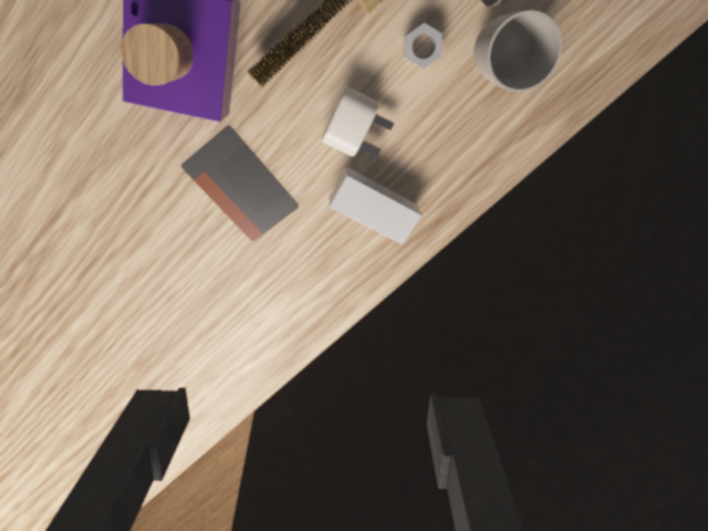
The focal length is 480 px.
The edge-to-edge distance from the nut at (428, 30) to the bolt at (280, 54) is 2.7 cm.
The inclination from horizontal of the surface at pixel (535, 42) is 83°.
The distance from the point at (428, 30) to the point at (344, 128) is 8.9 cm.
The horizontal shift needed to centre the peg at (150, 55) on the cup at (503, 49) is 23.4 cm.
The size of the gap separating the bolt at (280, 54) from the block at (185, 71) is 1.2 cm.
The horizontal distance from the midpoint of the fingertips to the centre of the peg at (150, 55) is 13.0 cm.
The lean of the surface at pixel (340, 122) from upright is 89°.
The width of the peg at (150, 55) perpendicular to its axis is 3.3 cm.
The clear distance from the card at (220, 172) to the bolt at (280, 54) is 4.4 cm.
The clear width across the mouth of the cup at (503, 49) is 4.6 cm.
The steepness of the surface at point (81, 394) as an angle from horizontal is 0°.
